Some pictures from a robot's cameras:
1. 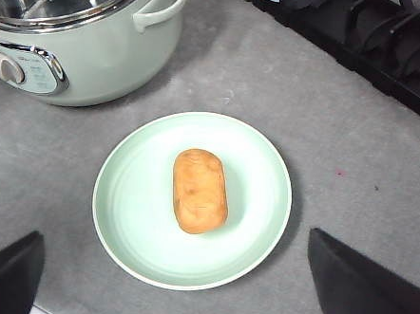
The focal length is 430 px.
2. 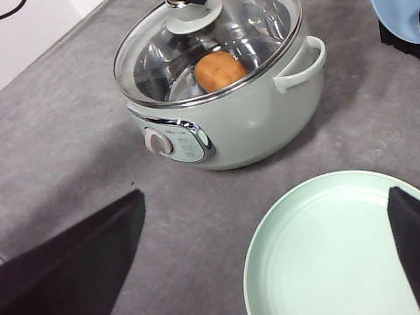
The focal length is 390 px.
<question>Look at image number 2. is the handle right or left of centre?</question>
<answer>right</answer>
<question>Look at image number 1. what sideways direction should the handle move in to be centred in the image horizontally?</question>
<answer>right</answer>
